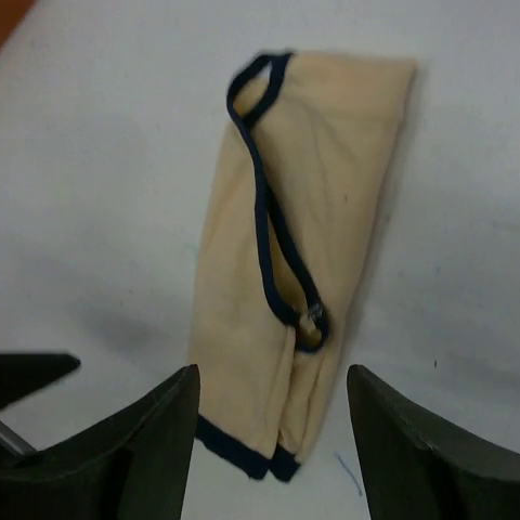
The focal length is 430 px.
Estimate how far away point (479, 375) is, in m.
0.184
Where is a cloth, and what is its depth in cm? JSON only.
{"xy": [309, 135], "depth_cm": 20.3}
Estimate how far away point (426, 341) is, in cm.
19.3
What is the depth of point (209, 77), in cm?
22.6
